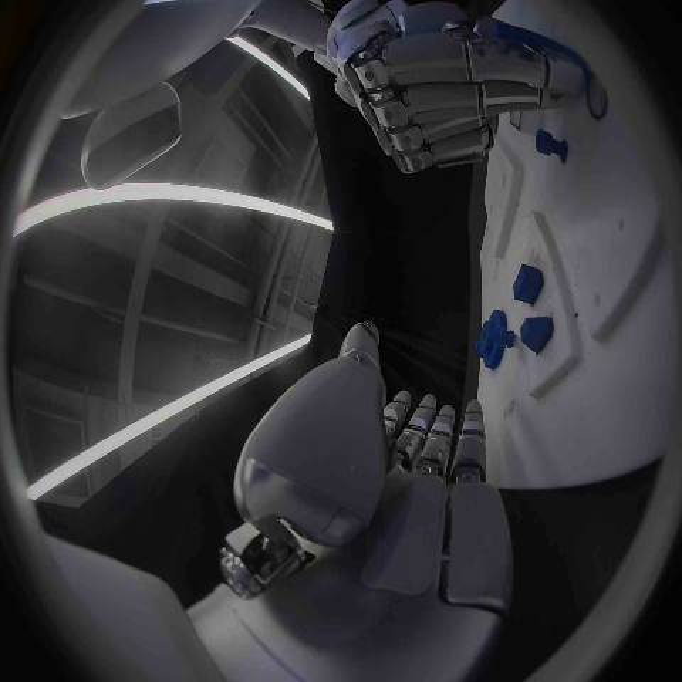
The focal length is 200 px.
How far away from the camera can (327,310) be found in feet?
5.112

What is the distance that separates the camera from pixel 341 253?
1556mm

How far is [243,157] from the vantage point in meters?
1.738

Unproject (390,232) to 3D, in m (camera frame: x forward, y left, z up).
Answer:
(1.333, -0.349, 0.655)

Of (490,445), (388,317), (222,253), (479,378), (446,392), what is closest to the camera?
(490,445)

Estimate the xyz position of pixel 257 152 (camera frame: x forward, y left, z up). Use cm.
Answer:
(186.4, 109.0, 192.5)

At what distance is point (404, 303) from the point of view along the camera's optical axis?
4.075 feet

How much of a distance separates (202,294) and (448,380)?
2.344 meters

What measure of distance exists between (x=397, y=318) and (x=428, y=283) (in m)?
0.283

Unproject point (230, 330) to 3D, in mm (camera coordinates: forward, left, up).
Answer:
(2163, 1406, 109)

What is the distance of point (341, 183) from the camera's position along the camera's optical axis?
4.146 ft

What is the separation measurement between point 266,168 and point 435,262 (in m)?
2.336

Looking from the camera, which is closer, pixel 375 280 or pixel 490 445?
pixel 490 445

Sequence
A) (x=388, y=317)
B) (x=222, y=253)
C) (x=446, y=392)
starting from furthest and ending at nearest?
(x=222, y=253) > (x=388, y=317) > (x=446, y=392)

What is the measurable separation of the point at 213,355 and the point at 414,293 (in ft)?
7.416

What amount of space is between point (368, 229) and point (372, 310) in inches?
20.95

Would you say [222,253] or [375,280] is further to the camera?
[222,253]

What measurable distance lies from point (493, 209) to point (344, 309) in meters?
1.304

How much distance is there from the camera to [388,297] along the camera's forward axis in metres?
1.305

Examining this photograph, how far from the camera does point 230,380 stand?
1.496 metres

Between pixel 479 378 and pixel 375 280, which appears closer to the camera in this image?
pixel 479 378

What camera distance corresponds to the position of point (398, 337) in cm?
122.7

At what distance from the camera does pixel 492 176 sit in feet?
0.630
